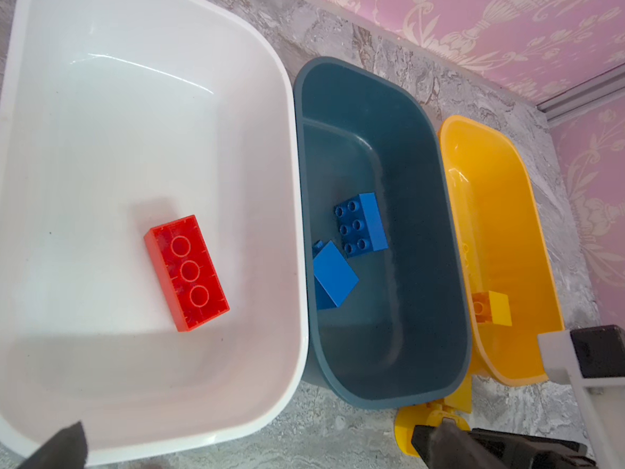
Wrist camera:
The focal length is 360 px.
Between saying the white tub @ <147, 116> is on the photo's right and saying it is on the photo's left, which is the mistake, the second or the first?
The first.
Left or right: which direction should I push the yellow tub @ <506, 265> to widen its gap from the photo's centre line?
Right.
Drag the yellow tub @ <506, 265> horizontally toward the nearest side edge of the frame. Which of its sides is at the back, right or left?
Left.
